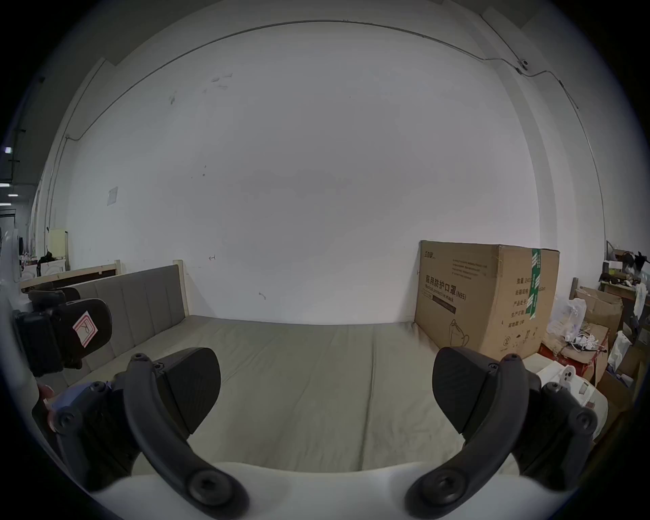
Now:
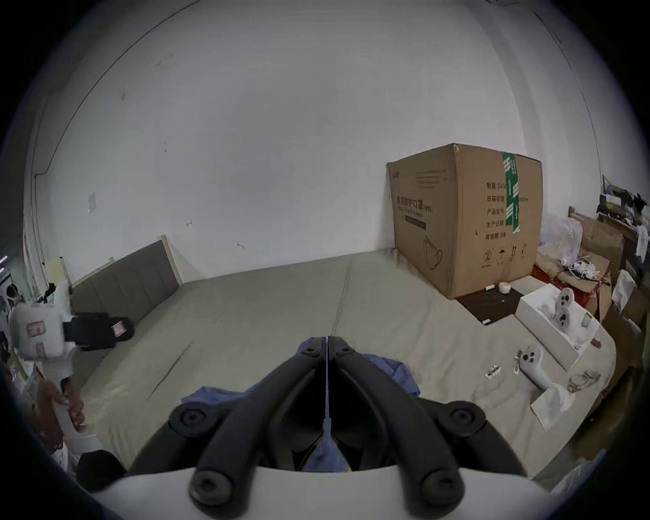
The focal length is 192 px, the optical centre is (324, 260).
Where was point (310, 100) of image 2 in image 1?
[361, 165]
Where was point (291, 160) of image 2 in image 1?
[332, 223]
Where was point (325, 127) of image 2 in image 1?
[370, 196]
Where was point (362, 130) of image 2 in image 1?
[403, 206]
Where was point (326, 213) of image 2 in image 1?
[356, 282]
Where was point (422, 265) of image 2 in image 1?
[444, 345]
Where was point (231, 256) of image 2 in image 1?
[250, 303]
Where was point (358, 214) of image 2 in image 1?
[386, 287]
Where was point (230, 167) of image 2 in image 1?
[269, 213]
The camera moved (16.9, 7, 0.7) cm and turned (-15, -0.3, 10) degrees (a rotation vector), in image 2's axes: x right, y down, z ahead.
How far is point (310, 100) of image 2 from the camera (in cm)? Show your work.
In image 1: (361, 165)
Lens distortion: too large to triangulate
Estimated depth: about 81.1 cm
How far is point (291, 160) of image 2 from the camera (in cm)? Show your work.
In image 1: (332, 223)
Lens distortion: too large to triangulate
Estimated depth: about 94.3 cm
